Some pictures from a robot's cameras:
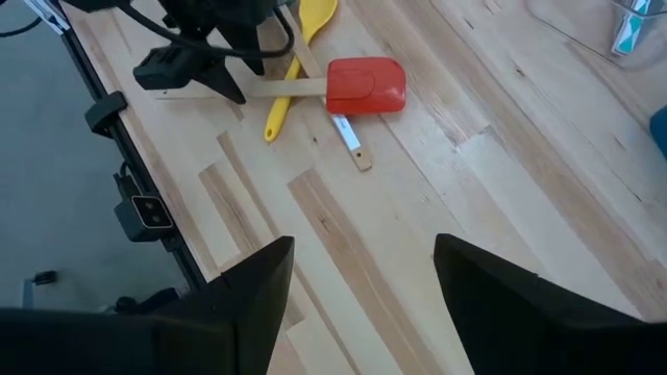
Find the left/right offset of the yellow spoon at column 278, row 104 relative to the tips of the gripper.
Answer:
74 millimeters to the left.
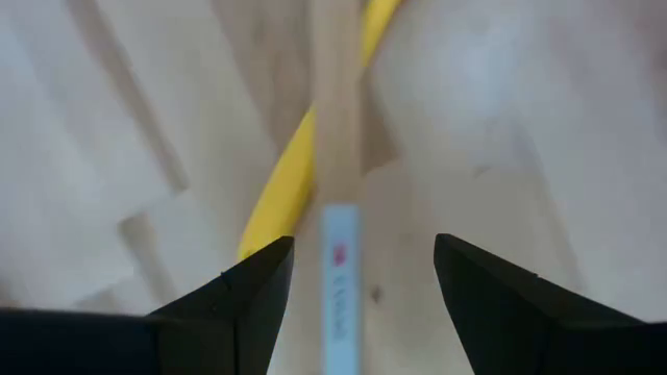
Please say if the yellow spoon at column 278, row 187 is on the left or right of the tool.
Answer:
Left.
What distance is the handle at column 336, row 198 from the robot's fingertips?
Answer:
27 millimeters.
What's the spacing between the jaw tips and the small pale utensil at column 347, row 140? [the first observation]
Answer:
270 millimeters.
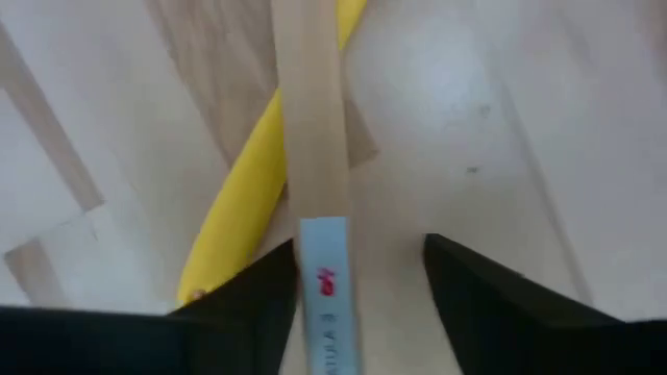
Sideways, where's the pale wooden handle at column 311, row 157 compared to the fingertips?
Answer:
16 millimeters to the left.
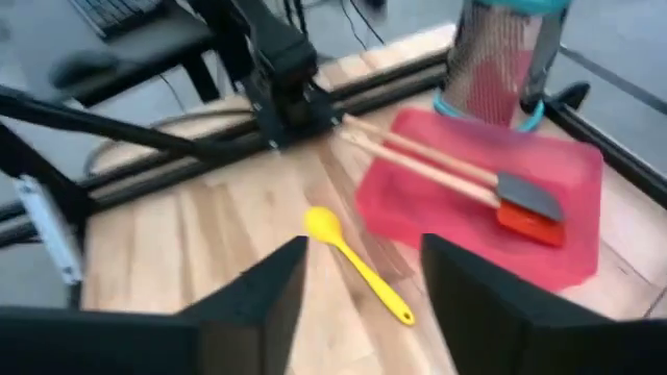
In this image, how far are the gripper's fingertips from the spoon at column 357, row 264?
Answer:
316 millimeters.
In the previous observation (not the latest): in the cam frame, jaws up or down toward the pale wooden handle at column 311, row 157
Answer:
Up.
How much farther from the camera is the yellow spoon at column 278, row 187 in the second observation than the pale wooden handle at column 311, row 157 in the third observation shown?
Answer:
51 millimeters.
